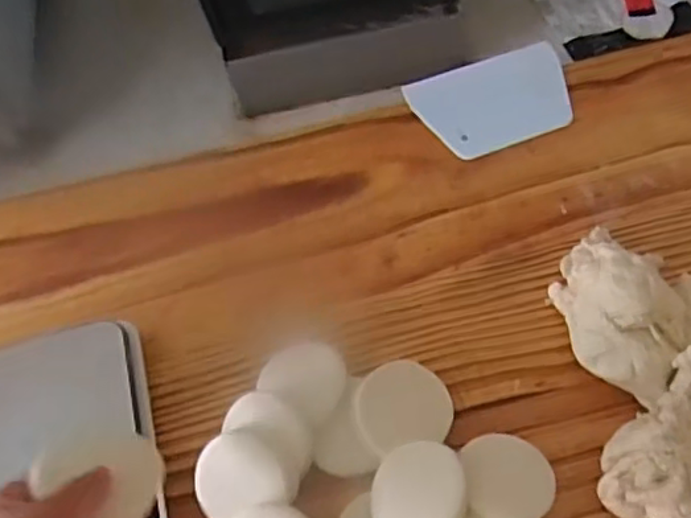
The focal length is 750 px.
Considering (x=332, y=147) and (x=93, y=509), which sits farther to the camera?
(x=332, y=147)

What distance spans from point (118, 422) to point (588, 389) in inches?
12.99

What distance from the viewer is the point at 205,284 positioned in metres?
0.629

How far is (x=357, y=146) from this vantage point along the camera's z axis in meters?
0.670

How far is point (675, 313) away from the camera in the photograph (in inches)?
19.94

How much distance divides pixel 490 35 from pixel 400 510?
1.134m

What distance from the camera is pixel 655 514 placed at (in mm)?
470

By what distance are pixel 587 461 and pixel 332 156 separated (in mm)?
336

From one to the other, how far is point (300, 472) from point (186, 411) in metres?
0.106

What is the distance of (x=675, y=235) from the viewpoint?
0.580 metres

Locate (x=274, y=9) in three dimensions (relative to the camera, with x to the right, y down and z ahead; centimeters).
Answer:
(-11.5, -41.6, 128.7)

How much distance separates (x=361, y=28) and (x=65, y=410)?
1.010 metres

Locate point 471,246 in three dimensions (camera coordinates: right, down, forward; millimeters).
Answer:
(103, -10, 603)

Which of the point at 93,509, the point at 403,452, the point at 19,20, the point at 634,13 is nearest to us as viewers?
the point at 93,509

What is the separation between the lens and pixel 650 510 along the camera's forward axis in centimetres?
47.2

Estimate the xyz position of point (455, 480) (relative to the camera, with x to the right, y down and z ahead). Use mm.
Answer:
(71, 143, 477)

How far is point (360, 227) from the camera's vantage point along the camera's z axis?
629 mm

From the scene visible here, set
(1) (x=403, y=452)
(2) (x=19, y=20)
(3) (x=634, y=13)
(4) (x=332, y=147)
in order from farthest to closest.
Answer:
(2) (x=19, y=20)
(3) (x=634, y=13)
(4) (x=332, y=147)
(1) (x=403, y=452)

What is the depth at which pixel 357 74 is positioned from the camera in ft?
4.733

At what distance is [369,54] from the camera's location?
4.658ft

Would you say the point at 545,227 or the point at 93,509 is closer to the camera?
the point at 93,509

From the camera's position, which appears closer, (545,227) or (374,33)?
(545,227)

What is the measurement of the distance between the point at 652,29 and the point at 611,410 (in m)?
1.075
